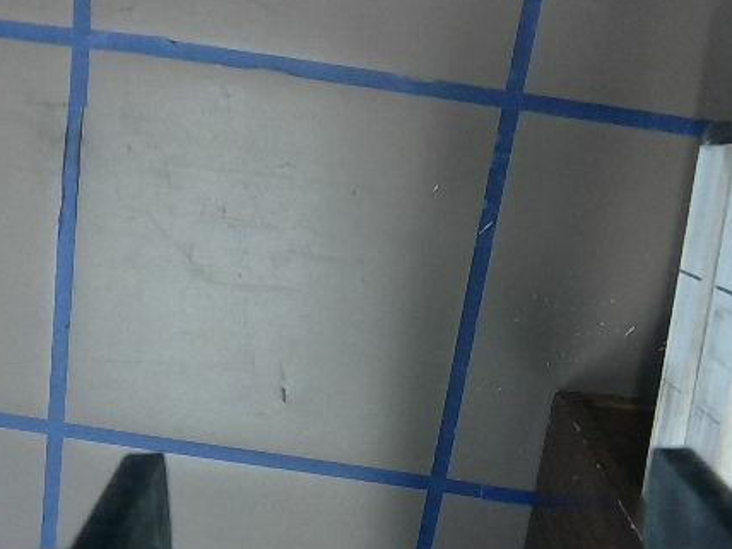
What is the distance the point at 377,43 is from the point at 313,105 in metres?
0.048

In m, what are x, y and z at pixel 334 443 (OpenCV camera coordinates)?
(-0.020, 0.104, 0.493)

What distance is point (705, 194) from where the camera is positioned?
33.9 cm

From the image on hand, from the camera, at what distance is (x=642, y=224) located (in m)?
0.457

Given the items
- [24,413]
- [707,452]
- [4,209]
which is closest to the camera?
[707,452]

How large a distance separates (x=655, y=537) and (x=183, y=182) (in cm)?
36.1

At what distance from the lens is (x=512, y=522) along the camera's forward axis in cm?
50.6

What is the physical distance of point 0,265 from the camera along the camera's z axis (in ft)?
1.530

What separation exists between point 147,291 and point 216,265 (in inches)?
1.74

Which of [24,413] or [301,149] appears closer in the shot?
[301,149]

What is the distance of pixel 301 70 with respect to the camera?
437mm

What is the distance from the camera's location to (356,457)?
0.495m

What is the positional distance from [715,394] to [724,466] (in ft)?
0.089

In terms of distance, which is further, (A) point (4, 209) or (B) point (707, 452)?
(A) point (4, 209)

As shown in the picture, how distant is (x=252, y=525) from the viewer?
508 millimetres

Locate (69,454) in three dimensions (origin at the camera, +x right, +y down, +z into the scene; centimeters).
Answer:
(-18.5, 11.2, 49.7)

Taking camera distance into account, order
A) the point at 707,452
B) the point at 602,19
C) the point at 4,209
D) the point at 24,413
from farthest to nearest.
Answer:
the point at 24,413 → the point at 4,209 → the point at 602,19 → the point at 707,452

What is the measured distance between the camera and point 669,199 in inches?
17.87

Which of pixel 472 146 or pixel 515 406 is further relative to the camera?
pixel 515 406

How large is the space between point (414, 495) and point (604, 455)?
141 mm

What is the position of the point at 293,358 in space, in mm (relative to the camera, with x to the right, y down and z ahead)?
(-44, 50, 479)

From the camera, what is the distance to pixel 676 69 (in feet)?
1.430

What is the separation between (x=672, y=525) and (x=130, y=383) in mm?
402
